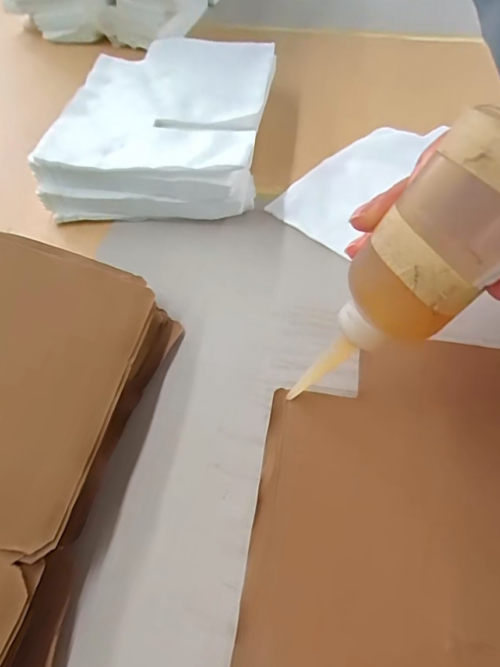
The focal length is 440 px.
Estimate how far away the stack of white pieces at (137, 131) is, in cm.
42.6
